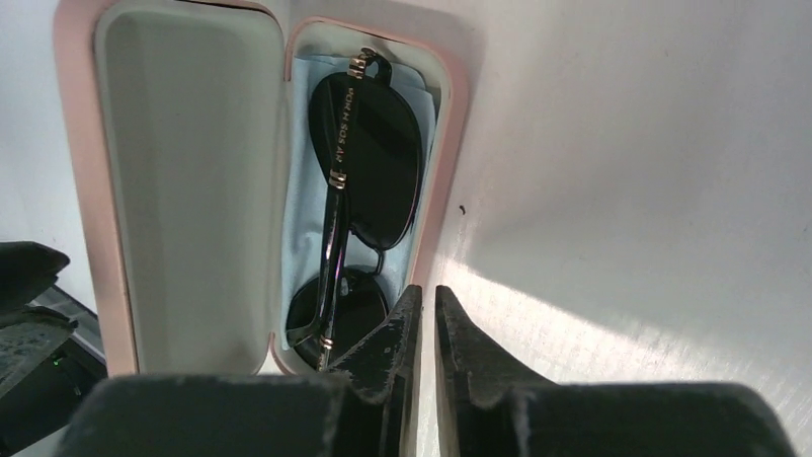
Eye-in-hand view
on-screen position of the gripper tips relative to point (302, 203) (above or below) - Below
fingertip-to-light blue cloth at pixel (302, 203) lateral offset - Left 49 mm
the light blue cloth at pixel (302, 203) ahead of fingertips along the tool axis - 38 mm
